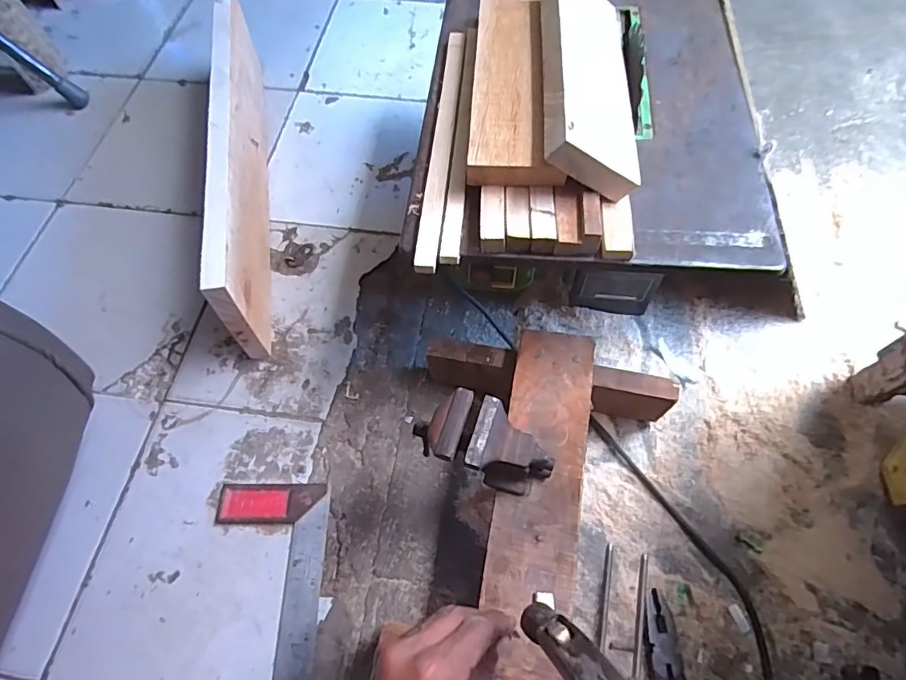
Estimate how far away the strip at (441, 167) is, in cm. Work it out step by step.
Endpoints: (455, 31), (423, 272)
Actual size ≈ 24.3 cm
Apparent size = √((455 - 423)² + (272 - 31)²) = 243 px
Focal length ≈ 510 px
Distance = focal length · actual size / apparent size = 510 · 24.3 / 243 = 51.0 cm
